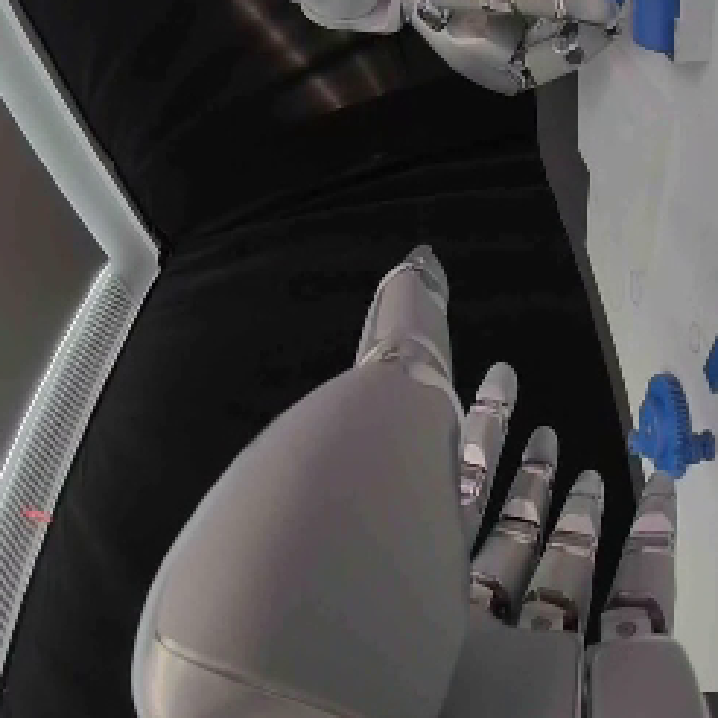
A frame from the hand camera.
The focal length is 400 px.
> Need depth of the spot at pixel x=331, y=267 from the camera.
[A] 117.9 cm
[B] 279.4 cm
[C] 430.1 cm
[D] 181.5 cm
A
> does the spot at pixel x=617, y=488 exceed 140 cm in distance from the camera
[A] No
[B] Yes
A
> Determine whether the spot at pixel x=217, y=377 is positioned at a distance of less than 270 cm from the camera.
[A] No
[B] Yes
B
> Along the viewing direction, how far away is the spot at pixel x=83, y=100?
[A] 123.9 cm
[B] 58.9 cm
A
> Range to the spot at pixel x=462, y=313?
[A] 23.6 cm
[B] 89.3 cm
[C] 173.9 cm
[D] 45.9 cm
B
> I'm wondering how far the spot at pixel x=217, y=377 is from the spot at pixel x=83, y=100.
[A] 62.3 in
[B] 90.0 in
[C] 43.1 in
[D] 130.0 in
C
